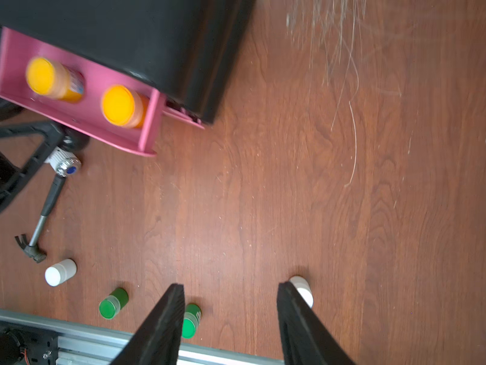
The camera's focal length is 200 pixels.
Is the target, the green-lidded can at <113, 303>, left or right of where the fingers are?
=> Left
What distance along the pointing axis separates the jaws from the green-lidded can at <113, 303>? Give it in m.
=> 0.160 meters
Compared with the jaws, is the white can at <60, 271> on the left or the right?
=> Left
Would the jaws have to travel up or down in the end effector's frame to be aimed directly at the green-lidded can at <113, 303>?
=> Down
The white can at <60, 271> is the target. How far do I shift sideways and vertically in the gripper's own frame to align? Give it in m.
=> 0.313 meters left / 0.213 meters down
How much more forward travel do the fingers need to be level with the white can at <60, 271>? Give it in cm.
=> 19.4 centimeters
